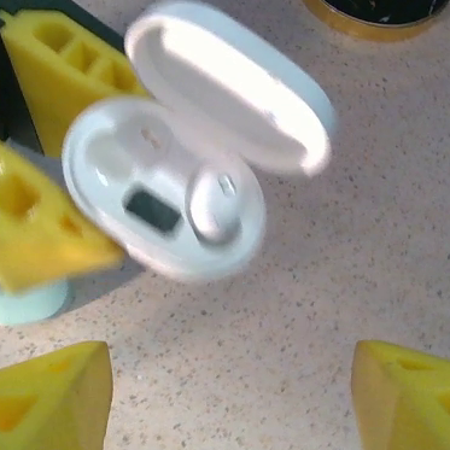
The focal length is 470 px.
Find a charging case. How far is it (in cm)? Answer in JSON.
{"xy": [145, 204], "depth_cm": 12.2}
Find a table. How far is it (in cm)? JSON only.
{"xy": [416, 199], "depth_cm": 38.9}
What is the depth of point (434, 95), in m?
0.426
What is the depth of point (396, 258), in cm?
37.0
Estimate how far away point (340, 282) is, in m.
0.360
